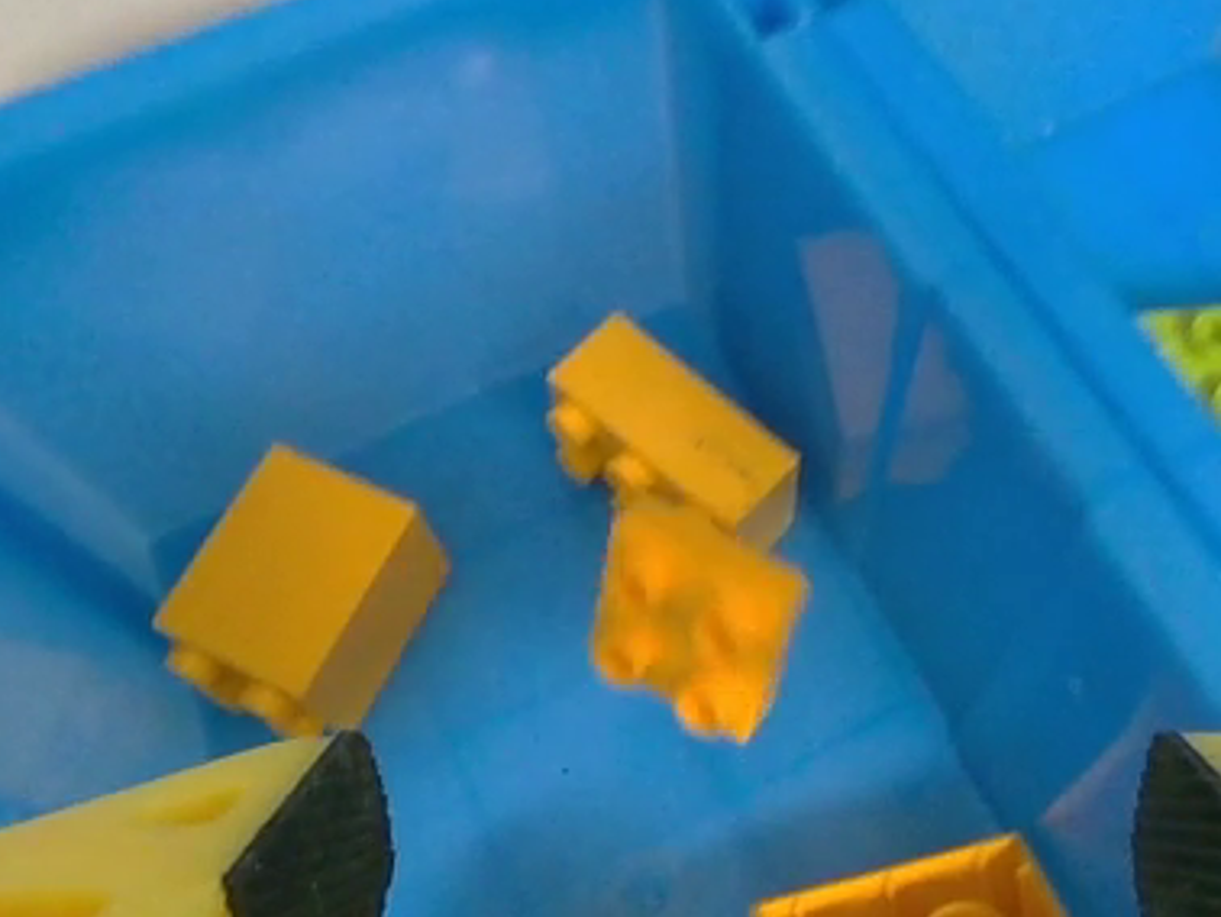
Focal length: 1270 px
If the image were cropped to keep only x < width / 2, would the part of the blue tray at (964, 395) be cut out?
yes

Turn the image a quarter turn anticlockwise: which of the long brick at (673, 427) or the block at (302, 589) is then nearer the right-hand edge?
the block

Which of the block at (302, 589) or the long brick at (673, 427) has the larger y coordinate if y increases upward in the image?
the long brick

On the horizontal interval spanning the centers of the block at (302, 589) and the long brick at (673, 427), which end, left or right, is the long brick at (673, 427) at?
right

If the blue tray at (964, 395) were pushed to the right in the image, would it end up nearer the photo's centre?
no

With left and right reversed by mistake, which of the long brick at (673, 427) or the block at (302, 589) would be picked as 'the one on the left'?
the long brick

